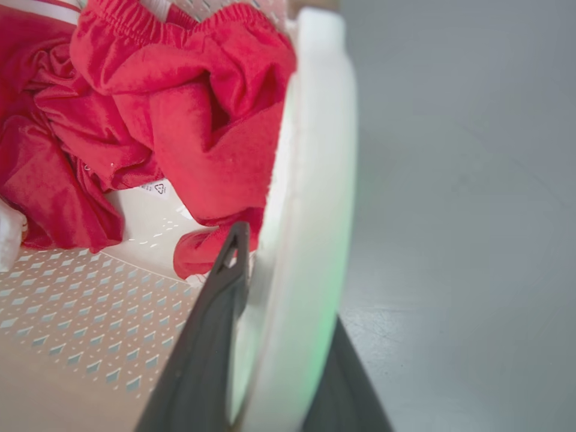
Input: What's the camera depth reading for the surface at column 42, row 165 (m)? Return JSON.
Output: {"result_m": 0.219}
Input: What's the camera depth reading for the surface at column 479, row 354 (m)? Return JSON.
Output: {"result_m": 0.293}
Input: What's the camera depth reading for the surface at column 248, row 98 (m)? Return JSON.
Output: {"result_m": 0.179}
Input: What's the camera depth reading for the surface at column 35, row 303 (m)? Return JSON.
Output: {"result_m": 0.189}
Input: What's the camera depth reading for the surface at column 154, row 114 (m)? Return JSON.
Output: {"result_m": 0.180}
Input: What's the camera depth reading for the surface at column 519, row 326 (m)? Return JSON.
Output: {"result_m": 0.283}
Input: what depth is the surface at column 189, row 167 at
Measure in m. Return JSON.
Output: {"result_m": 0.180}
